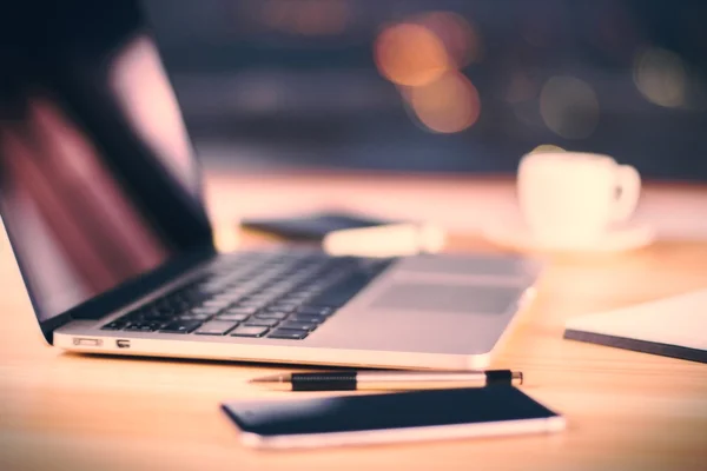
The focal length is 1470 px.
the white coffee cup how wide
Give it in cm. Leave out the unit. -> 8.9
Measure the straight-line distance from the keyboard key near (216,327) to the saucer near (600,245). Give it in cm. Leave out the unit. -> 39.1
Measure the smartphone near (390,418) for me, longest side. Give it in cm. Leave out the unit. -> 14.1
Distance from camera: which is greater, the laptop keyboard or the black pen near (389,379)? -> laptop keyboard
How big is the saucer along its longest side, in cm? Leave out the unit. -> 12.8
